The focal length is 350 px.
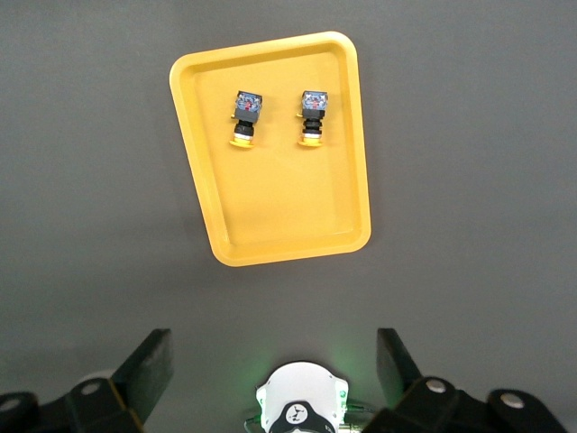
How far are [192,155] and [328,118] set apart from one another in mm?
215

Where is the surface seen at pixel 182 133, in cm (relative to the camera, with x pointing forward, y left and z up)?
(51.8, 16.1, 12.6)

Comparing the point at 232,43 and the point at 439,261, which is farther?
the point at 439,261

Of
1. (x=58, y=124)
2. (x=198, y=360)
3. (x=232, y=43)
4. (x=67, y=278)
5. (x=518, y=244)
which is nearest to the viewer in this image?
(x=232, y=43)

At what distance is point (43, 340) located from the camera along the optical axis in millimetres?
694

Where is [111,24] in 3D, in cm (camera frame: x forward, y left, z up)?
(49.3, 25.6, 27.6)

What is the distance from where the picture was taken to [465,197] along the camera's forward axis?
1.882 feet

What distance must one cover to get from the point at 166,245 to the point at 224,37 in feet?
1.16

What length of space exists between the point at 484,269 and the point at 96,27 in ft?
2.41

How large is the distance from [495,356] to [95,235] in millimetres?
796

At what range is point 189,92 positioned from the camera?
51.3cm

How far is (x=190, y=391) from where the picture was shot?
736mm

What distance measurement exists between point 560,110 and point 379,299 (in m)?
0.42

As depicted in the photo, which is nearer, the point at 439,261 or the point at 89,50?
the point at 89,50

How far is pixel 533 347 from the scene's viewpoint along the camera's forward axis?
0.68 metres

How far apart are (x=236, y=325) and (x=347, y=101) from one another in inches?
17.79

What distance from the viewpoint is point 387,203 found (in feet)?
1.90

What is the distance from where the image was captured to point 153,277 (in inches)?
25.15

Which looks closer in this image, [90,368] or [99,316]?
[99,316]

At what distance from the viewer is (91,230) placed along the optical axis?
1.993 feet

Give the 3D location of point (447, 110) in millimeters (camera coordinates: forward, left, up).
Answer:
(525, -237, 163)

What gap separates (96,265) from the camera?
63.1cm

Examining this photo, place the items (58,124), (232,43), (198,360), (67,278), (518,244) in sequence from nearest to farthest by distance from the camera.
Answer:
1. (232,43)
2. (58,124)
3. (518,244)
4. (67,278)
5. (198,360)
